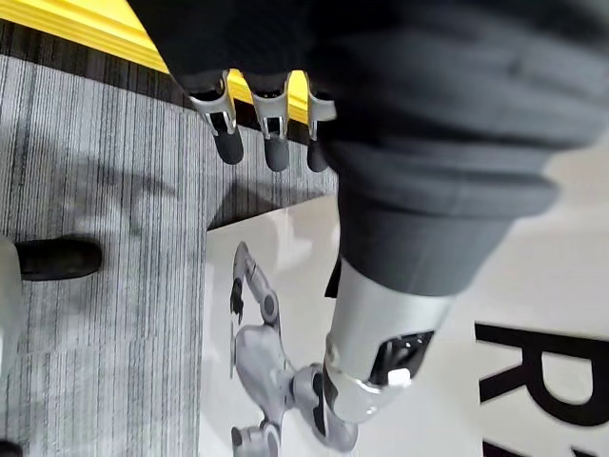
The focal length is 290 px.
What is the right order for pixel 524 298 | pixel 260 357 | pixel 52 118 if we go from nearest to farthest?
pixel 524 298 → pixel 260 357 → pixel 52 118

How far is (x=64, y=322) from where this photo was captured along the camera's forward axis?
1.502ft

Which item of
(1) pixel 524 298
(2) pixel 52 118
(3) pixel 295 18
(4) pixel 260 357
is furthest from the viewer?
(2) pixel 52 118

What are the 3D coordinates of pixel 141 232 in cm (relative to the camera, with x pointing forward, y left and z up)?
(53.5, 32.5, 0.4)

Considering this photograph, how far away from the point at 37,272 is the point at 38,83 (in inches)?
13.05

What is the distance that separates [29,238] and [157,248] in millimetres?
184

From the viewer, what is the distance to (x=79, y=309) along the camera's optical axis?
470 mm

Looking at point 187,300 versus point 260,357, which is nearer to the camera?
point 260,357

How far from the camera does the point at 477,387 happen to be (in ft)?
0.570

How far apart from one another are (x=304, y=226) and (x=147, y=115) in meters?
0.475

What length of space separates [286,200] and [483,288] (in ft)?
1.981

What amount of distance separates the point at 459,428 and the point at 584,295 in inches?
4.31

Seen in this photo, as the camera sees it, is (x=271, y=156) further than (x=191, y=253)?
No

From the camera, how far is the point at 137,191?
55.1 centimetres

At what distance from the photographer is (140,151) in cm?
56.5

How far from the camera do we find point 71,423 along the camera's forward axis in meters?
0.452

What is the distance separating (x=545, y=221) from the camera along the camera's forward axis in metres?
0.154

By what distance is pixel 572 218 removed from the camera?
14.5cm

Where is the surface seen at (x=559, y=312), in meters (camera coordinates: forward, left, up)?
(0.146, -0.126, -0.040)

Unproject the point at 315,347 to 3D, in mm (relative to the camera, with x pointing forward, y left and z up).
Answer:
(292, -1, -115)

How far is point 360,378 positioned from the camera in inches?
4.68

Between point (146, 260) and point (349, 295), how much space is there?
55.0 centimetres

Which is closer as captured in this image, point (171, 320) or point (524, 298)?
point (524, 298)
